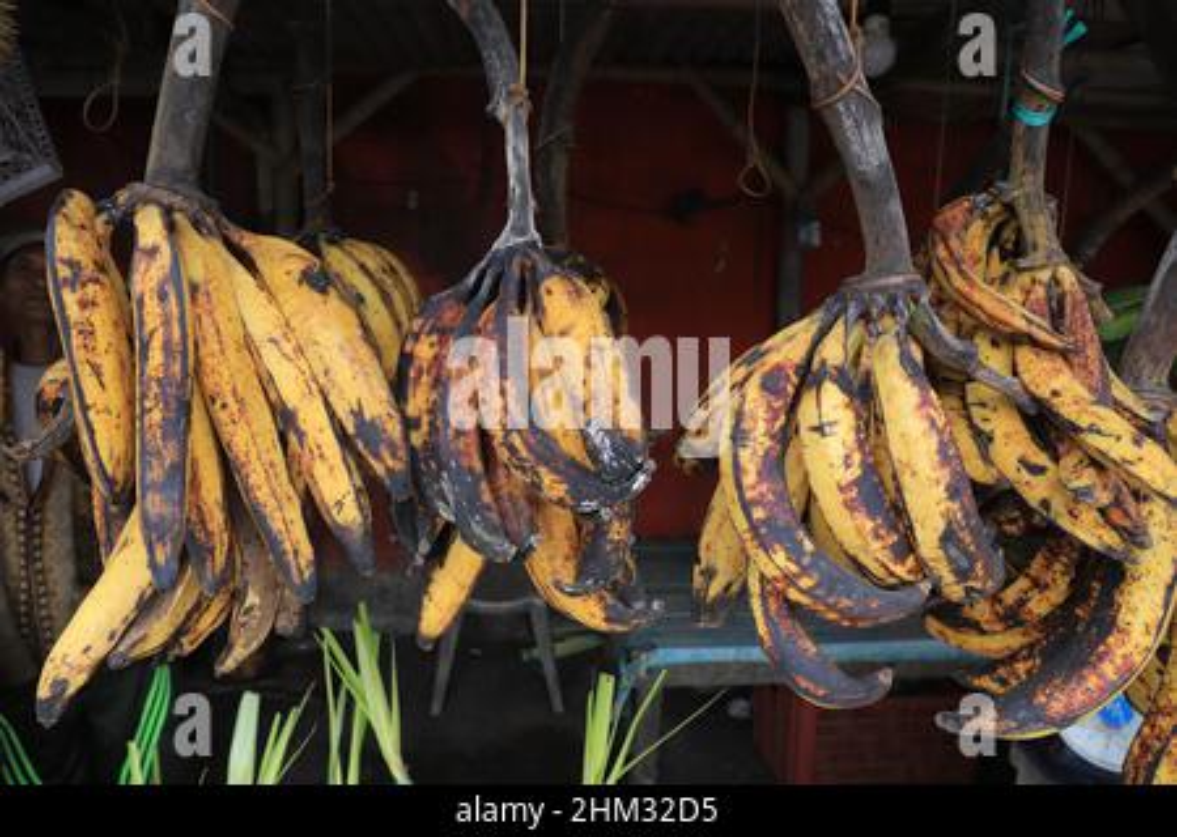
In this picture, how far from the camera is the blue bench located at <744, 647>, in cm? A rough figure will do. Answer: It's about 176 cm away.
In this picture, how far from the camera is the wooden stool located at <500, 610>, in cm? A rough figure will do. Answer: It's about 219 cm away.
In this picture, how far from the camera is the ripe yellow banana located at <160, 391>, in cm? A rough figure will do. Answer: It's about 95 cm away.
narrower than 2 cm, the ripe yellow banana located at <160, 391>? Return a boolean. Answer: False
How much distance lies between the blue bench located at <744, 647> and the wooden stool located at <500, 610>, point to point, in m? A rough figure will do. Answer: My estimate is 0.58 m.
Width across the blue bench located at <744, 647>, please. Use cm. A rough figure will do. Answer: Around 35 cm across.
